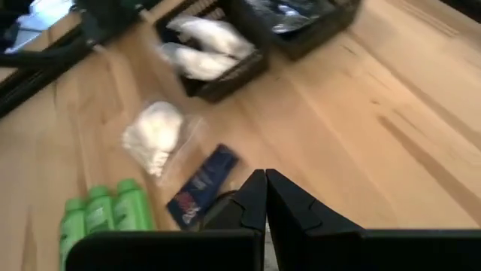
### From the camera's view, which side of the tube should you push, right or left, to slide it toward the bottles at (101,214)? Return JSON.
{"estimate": "right"}

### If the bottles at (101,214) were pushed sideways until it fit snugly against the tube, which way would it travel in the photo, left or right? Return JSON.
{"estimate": "right"}

